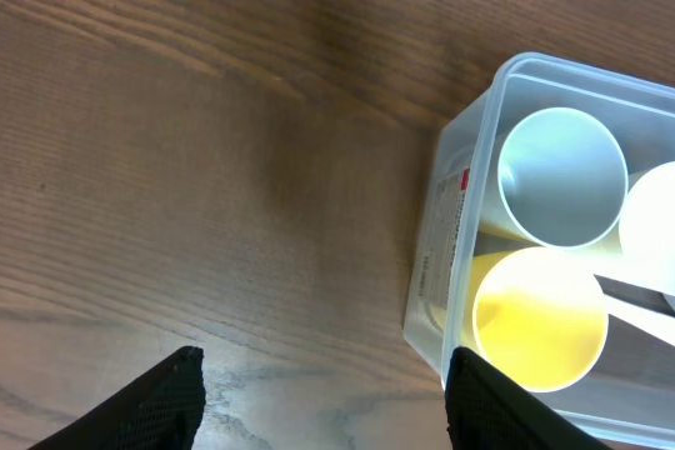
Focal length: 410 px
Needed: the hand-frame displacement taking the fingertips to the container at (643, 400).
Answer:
Right 253 mm / down 187 mm / forward 151 mm
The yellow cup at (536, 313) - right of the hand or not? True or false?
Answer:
True
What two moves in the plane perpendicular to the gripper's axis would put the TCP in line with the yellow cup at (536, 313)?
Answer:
Right 136 mm / down 86 mm
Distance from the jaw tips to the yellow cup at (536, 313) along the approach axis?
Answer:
Around 131 mm
